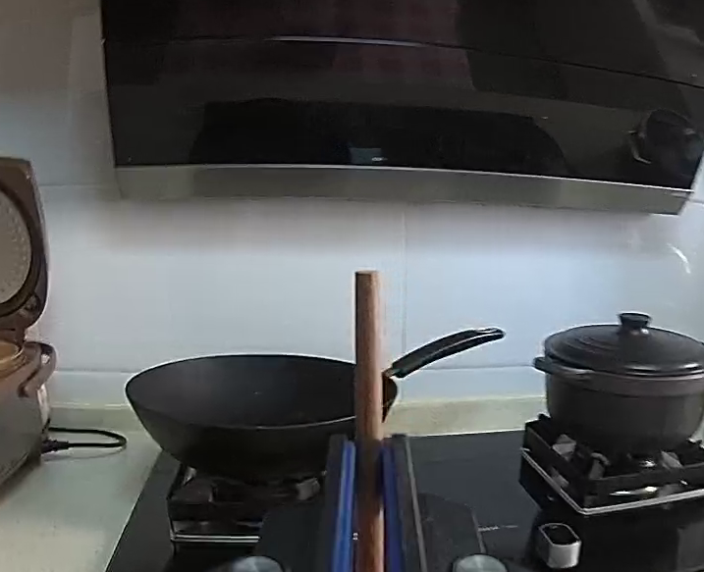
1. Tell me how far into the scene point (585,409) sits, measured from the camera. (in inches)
About 26.4 in.
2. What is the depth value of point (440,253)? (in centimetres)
About 97.1 cm.
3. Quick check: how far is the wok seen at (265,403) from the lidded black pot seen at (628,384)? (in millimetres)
About 452 mm.
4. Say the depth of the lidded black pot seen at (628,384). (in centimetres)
About 62.8 cm.
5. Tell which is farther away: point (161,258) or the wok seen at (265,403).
Point (161,258).
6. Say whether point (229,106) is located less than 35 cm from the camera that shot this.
No.
